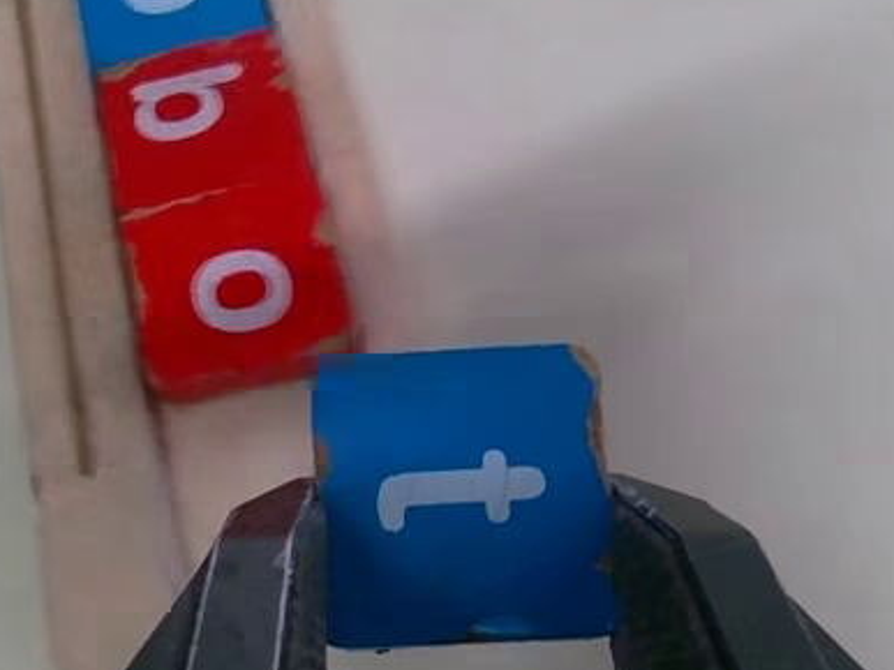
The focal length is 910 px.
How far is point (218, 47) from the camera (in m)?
0.149
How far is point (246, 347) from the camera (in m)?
0.132
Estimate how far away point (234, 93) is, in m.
0.146
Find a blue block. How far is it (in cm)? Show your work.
Location: (456, 456)
Edge pixels: (455, 352), (471, 638)
Size in pixels = sqrt((471 - 455)^2 + (638 - 352)^2) = 286 px
Physical size: about 3.1 cm
Depth = focal length * physical size / size in pixels = 910 * 3.1 / 286 = 9.9 cm
